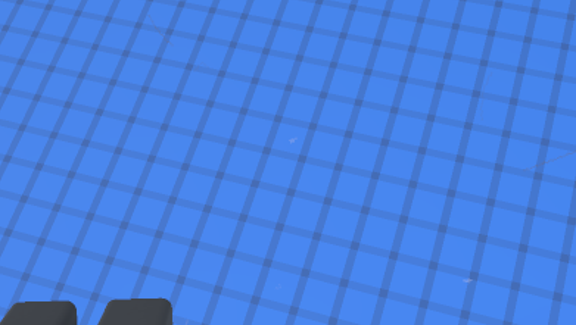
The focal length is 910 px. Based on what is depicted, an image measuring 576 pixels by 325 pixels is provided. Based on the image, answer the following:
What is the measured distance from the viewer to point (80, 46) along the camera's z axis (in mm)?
224

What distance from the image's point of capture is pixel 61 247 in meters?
0.201

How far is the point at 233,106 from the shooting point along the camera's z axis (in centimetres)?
21.2

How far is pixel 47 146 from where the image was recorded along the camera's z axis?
0.213m

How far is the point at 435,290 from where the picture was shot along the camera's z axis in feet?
0.614

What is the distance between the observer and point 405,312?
0.610ft

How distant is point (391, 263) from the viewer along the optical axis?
0.191 m
